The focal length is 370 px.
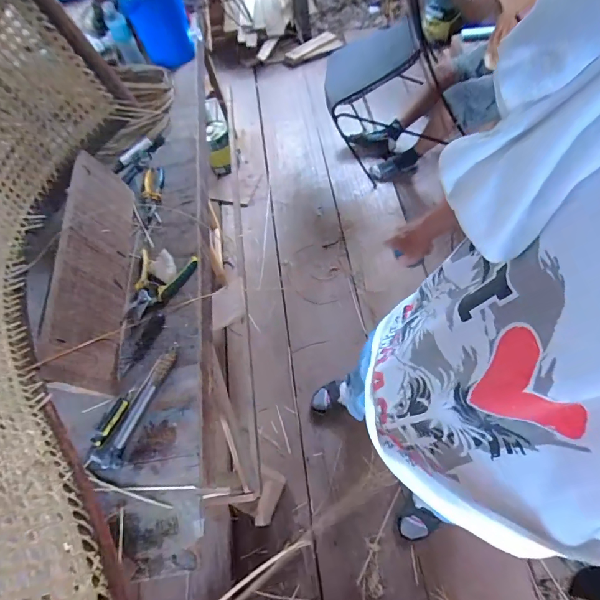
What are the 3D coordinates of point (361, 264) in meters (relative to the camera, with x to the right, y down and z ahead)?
(0.255, -0.147, 1.534)

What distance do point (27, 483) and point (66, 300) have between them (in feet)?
1.141

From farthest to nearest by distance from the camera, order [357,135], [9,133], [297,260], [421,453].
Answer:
[357,135] → [297,260] → [9,133] → [421,453]

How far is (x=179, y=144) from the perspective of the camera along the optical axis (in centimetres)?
97.5

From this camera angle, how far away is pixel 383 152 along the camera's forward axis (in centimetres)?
174.5

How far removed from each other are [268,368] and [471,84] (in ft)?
4.226

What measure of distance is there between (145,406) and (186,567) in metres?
0.266

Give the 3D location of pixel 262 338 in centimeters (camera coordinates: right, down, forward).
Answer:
(-14.4, 15.1, 144.5)

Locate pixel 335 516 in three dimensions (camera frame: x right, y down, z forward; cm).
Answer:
(11.1, 68.0, 117.3)

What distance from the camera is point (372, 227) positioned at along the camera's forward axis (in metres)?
1.629

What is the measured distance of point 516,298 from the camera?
24.4 centimetres

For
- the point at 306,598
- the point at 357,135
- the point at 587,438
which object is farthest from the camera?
the point at 357,135

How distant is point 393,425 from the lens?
0.394m

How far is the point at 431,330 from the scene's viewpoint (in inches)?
13.35

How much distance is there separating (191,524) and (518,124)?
2.164ft

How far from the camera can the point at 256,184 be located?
1673mm

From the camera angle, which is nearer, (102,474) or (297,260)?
(102,474)

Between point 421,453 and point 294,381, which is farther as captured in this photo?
point 294,381

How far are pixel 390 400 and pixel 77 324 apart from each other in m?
0.555

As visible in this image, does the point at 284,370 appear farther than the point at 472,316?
Yes

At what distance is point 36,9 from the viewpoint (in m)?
0.682

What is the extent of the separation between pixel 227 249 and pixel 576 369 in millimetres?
1505

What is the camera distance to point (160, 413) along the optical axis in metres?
0.673
